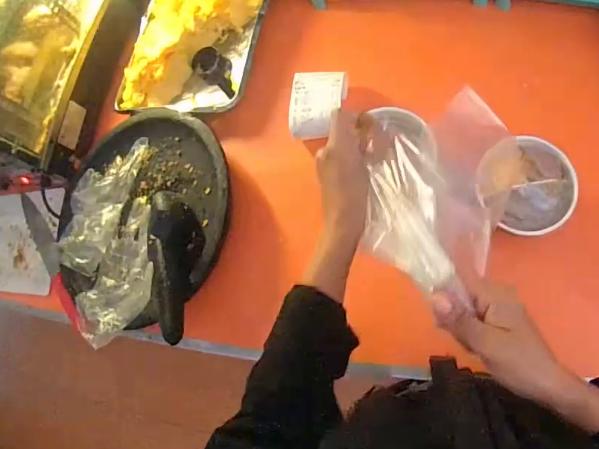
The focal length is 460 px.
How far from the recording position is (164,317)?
0.575m

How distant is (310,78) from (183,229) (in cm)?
28.6

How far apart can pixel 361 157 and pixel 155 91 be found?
0.516 metres

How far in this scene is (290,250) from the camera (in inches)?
25.78

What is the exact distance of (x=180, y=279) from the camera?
0.605 meters

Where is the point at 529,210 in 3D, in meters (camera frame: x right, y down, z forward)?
(0.274, -0.021, 0.501)

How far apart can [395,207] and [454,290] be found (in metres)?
0.090

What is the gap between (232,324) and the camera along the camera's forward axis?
2.129ft

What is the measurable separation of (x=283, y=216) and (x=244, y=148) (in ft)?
0.463

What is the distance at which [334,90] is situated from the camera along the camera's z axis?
0.649 metres

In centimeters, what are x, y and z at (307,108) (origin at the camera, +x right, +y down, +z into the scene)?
(0.8, -16.7, 65.1)

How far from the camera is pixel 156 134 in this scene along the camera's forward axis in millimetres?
740

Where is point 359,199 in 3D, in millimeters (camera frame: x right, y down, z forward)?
(51, -21, 389)

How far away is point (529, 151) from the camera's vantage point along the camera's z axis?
51.5 centimetres

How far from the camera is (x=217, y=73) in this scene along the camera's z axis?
29.85 inches

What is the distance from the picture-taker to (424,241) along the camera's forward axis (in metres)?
0.322
